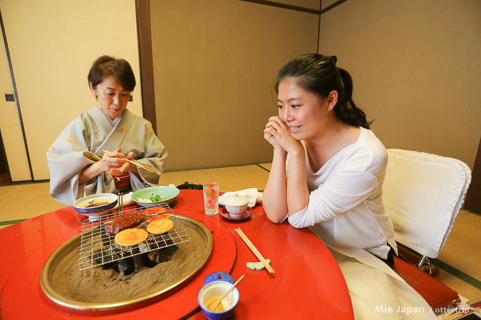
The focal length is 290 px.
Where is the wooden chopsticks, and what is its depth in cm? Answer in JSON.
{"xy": [136, 163], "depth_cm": 119.8}
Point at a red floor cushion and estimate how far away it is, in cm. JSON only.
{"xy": [425, 284], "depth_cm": 92.3}
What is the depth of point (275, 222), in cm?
95.2
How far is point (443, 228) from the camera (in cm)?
99.8
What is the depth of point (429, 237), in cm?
103.3
